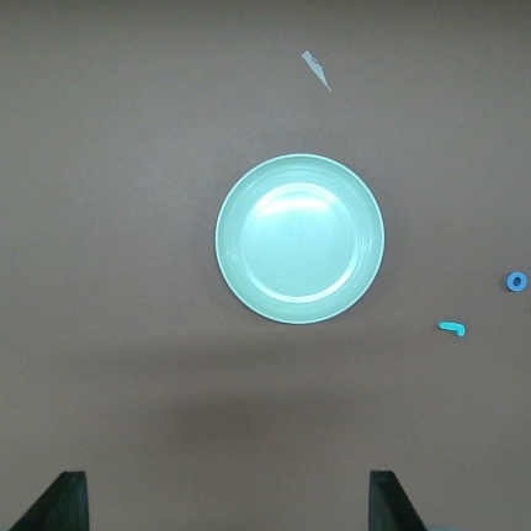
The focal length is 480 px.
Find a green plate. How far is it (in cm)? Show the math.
Position in the image: (301, 231)
Opposite edges: (299, 154), (299, 323)
Apparent size = 323 - 154 = 169 px
Actual size: about 19.7 cm
Distance from the camera = focal length * actual size / apparent size = 480 * 19.7 / 169 = 56.0 cm
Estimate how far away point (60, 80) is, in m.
0.553
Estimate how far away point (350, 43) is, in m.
0.554
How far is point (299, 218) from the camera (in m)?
0.573
